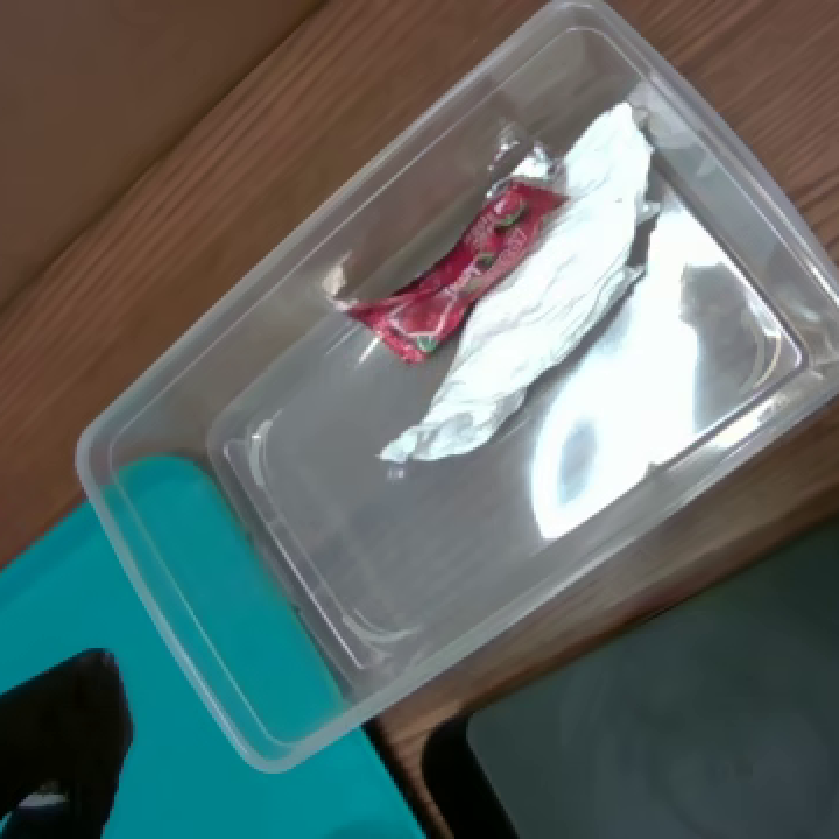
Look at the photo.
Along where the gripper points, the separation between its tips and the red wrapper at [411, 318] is 30.2 cm.
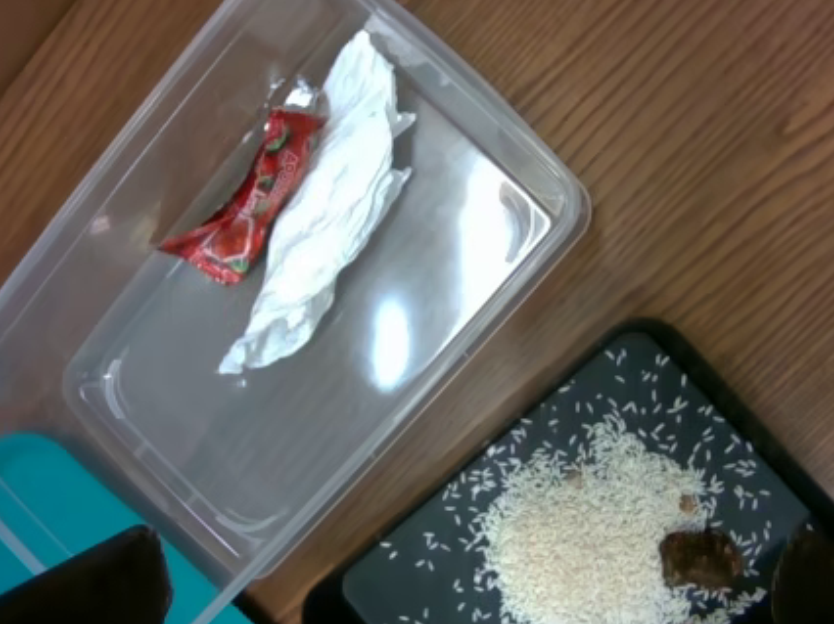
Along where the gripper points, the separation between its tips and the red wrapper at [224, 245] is 28.6 cm.
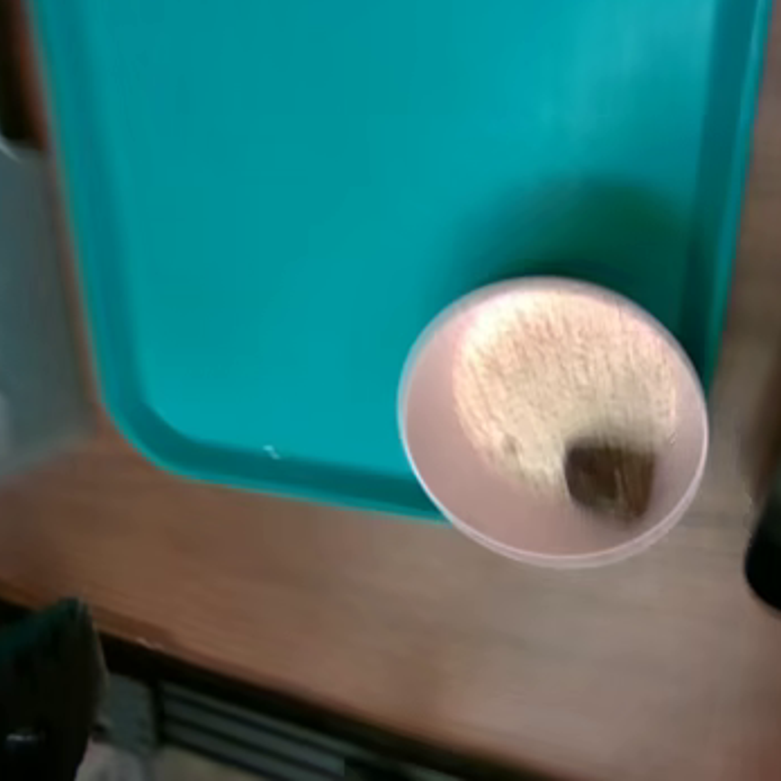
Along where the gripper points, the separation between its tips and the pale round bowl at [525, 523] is 19.3 cm.
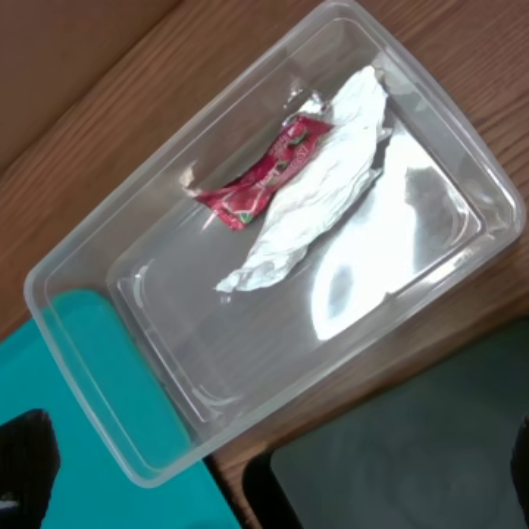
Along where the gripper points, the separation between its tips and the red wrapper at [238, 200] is 30.2 cm.
